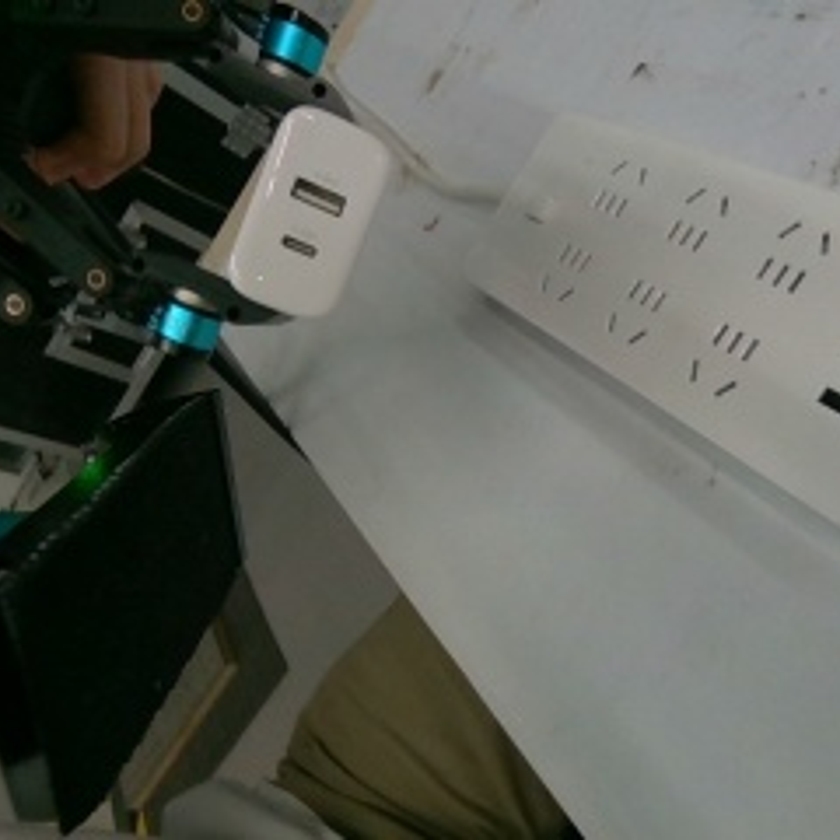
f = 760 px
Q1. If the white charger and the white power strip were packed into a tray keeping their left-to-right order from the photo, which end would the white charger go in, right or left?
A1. Left

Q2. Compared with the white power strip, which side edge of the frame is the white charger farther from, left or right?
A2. Right

